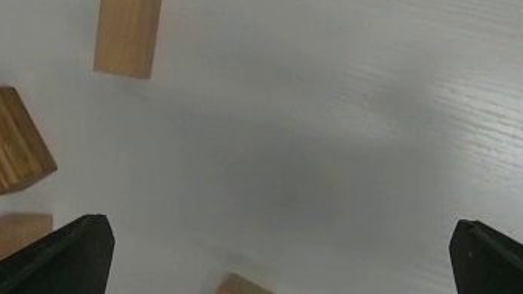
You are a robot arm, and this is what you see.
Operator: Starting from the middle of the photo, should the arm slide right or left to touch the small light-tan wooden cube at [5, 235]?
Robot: Left
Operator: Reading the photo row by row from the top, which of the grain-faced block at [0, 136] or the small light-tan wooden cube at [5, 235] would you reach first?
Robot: The grain-faced block
